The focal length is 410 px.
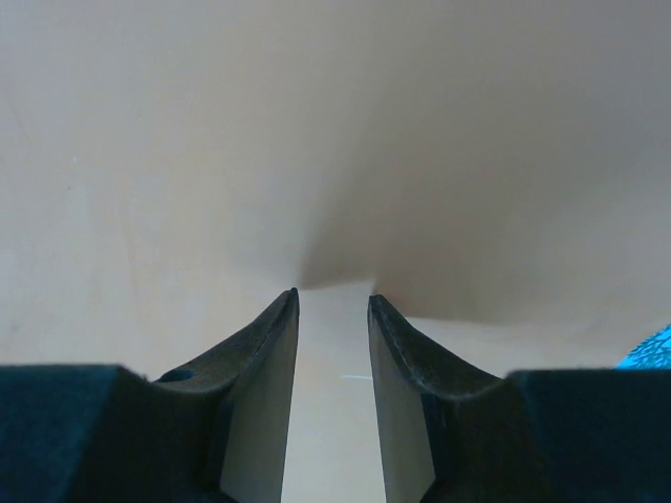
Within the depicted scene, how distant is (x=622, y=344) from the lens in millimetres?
130

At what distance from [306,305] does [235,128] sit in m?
0.070

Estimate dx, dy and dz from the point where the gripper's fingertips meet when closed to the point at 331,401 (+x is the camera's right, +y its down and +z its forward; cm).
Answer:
(-0.1, 4.6, 2.7)

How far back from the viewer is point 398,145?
12.6cm

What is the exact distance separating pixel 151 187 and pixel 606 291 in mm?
163

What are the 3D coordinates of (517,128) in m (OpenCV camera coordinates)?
(0.051, -0.034, 0.115)

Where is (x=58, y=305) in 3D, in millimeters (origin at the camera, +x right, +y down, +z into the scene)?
(-140, 28, 205)

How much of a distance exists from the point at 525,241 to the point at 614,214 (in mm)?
25

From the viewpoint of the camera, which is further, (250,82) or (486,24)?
(250,82)

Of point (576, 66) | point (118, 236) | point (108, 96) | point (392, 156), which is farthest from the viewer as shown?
point (118, 236)

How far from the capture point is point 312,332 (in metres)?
0.165

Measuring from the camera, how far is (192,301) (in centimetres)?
17.7

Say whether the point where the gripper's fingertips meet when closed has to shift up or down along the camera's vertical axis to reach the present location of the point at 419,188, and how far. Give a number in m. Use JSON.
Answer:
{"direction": "up", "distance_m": 0.039}

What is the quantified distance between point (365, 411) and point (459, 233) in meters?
0.089

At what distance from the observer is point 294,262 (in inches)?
6.07

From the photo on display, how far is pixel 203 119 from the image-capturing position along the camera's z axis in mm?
142

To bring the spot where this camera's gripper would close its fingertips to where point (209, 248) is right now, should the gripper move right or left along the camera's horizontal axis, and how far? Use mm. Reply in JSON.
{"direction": "left", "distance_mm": 49}

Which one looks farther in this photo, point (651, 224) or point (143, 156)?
point (143, 156)

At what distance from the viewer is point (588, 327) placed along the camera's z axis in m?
0.131

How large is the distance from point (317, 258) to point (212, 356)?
0.069 m

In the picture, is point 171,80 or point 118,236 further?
point 118,236

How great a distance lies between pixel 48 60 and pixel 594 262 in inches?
7.88

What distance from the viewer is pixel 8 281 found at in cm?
20.9

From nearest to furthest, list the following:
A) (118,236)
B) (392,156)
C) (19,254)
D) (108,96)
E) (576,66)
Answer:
(576,66), (392,156), (108,96), (118,236), (19,254)

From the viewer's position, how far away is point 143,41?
0.450 feet

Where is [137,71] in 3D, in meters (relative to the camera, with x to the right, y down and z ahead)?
(-0.069, -0.062, 0.142)

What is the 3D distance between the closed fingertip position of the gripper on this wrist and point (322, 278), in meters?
0.010
